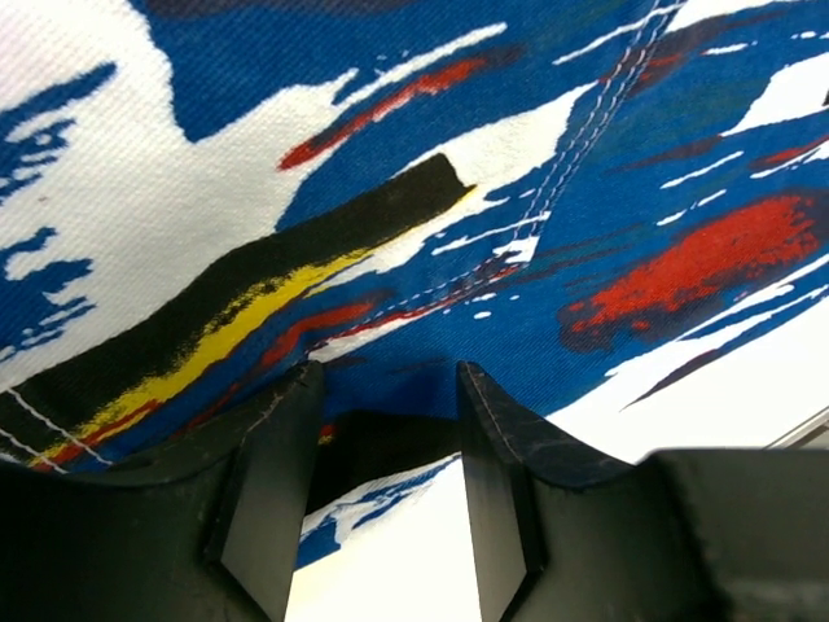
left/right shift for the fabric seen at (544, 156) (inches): 1.5 to the right
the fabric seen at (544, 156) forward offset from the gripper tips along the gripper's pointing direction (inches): 1.1
